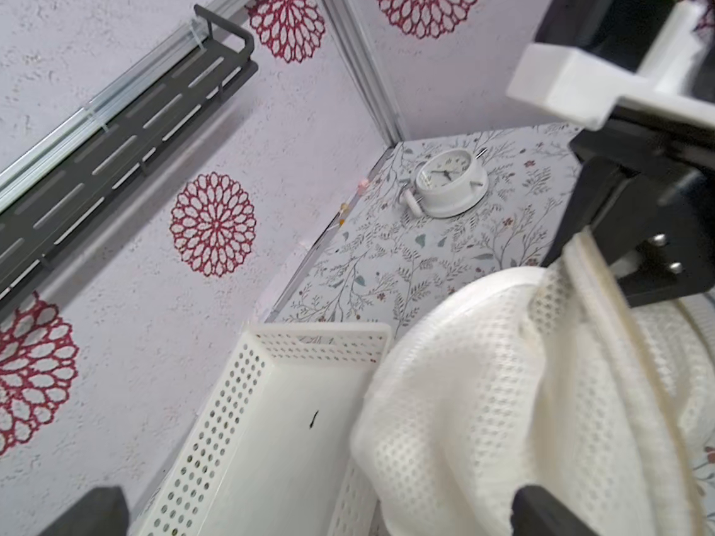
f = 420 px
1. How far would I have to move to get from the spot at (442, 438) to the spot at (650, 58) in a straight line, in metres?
Straight line: 0.177 metres.
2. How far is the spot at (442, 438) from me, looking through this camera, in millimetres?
Its depth is about 223 millimetres.
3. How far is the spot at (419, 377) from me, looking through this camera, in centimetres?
22.6 centimetres or so.
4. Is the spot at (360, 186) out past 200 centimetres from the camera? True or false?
false
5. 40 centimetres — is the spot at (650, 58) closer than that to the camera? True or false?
true
